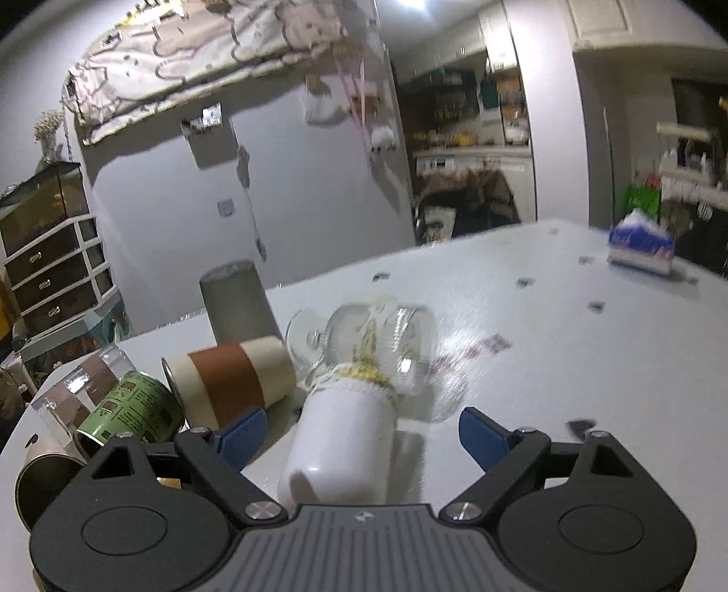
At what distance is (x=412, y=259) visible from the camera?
58.9 centimetres

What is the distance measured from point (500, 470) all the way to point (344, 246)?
1.194 m

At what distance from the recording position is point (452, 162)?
2.494m

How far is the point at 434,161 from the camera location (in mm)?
2723

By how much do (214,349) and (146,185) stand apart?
997 millimetres

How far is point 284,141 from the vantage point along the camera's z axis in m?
0.988

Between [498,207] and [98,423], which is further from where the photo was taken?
[498,207]

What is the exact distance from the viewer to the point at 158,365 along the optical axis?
0.414 meters

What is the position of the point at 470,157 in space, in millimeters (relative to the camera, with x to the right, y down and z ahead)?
(829, -1341, 2282)

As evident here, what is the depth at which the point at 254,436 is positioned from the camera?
0.129 m

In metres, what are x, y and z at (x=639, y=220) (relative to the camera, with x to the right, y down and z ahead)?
(0.454, -0.184, 0.399)

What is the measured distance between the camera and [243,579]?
0.044m

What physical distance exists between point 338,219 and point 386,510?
119.2cm

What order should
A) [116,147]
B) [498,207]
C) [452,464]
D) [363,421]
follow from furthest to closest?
[498,207], [116,147], [452,464], [363,421]

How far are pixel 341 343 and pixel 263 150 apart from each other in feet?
3.240

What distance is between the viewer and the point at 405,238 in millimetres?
1280

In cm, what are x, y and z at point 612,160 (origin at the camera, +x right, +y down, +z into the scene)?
(130.5, -89.6, 124.7)

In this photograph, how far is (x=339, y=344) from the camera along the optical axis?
10.57 inches

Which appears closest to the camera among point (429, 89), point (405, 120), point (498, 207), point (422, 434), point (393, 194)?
point (422, 434)

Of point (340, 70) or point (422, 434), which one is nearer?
point (422, 434)

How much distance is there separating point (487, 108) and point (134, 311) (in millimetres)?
2978

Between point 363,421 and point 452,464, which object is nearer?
point 363,421

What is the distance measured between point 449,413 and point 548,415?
3.17 inches
